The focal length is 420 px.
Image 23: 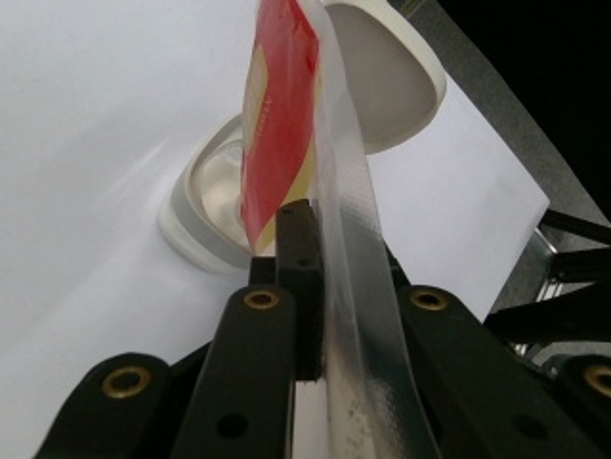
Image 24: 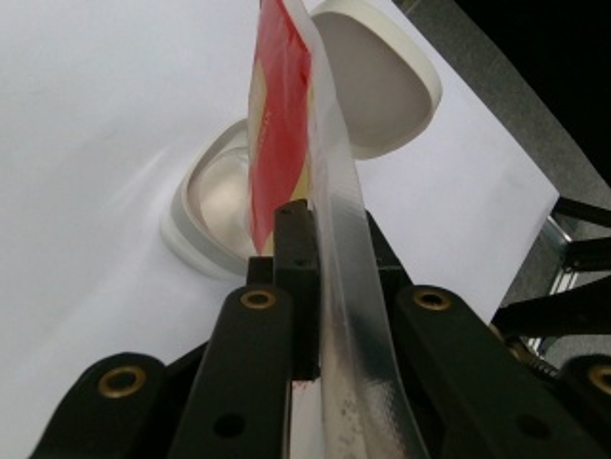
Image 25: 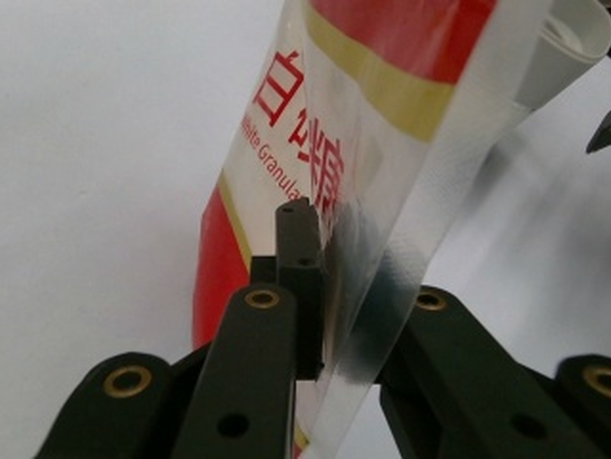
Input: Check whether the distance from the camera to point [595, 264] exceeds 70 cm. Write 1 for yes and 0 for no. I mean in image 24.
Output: 1
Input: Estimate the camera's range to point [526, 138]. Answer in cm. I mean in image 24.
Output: Approximately 143.2 cm.
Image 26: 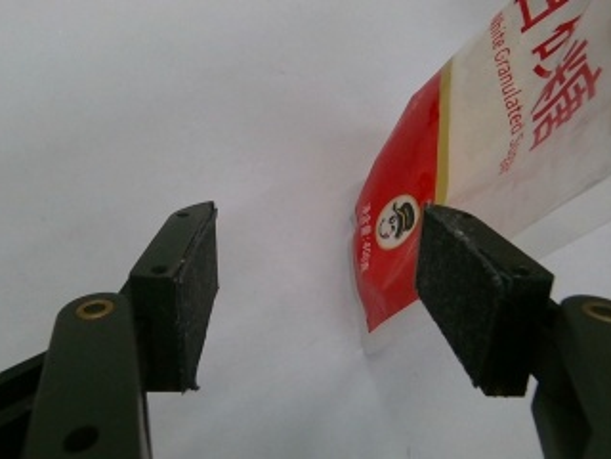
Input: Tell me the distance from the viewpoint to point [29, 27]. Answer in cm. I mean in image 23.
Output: I'd estimate 26.8 cm.
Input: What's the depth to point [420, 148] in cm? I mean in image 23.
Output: Roughly 40.9 cm.
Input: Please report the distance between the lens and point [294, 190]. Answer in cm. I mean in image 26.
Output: Its depth is about 20.2 cm.
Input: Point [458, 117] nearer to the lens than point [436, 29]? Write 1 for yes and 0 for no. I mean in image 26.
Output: 1
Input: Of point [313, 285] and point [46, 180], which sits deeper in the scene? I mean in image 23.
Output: Probably point [46, 180].
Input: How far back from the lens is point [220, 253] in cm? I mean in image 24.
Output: Its depth is about 21.1 cm.
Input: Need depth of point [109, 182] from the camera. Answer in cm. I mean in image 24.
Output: About 27.9 cm.
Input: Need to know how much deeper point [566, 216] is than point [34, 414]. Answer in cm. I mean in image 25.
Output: 17.5 cm more distance.
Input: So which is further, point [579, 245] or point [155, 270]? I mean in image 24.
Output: It's point [579, 245].
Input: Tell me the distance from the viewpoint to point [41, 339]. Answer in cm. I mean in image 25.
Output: It's 16.2 cm away.
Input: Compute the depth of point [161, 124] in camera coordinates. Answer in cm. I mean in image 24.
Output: Approximately 30.0 cm.
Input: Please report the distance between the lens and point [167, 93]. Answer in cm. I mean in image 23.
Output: Estimated at 30.4 cm.
